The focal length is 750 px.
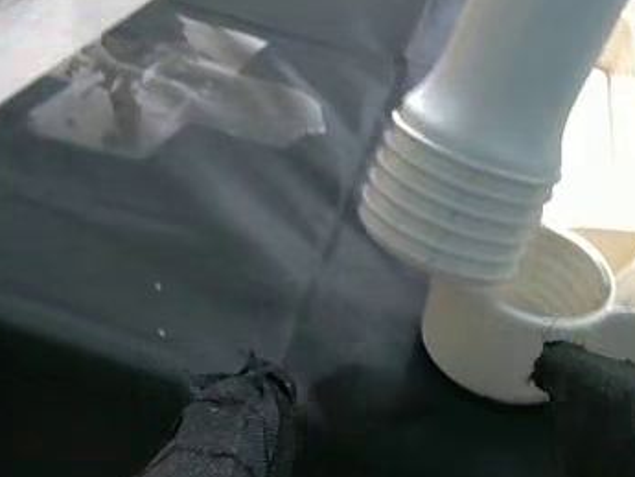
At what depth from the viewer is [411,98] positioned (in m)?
0.176

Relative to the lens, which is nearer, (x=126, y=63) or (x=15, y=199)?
(x=15, y=199)

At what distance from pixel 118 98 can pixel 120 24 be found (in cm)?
7.9

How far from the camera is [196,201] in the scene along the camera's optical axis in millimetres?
291

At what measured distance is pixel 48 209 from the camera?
0.895 feet

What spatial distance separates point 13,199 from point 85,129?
0.055 m

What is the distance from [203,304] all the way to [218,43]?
201mm

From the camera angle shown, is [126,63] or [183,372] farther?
[126,63]

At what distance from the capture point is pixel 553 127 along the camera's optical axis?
0.166 metres

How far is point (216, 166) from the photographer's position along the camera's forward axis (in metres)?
0.311

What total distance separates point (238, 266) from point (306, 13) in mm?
240

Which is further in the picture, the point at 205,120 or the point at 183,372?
the point at 205,120

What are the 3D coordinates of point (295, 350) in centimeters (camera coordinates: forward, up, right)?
(23.2, -3.5, -0.7)

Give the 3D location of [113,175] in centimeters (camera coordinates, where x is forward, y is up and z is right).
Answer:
(29.5, 2.3, -7.7)

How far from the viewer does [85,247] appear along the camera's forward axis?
0.849 ft

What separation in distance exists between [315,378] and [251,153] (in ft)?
0.428

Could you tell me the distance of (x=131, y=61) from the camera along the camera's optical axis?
1.213 feet

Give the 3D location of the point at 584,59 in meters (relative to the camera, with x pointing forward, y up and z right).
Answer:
(0.162, 0.038, 0.058)

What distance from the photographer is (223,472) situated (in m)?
0.071

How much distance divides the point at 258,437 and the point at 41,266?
19.0 cm

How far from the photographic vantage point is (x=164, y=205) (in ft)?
0.936
